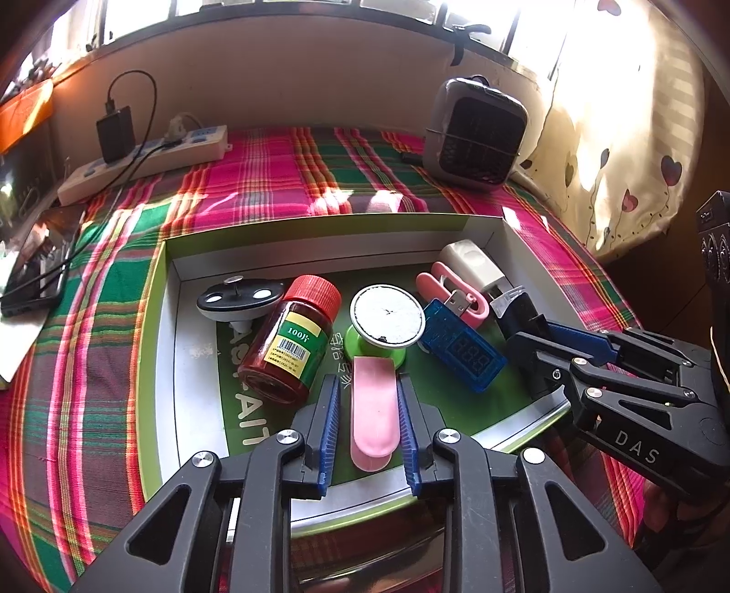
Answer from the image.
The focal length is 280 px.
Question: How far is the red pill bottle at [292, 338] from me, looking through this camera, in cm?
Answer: Estimated at 10.8 cm.

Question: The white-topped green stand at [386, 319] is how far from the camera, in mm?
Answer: That's 121 mm.

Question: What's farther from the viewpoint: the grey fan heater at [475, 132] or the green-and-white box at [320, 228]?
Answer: That's the grey fan heater.

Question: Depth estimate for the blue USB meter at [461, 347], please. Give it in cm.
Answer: Roughly 13.8 cm.

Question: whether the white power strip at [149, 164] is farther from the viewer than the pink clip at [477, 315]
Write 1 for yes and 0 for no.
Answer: 1

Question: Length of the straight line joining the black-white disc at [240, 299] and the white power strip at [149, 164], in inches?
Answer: Around 10.7 in, point to point.

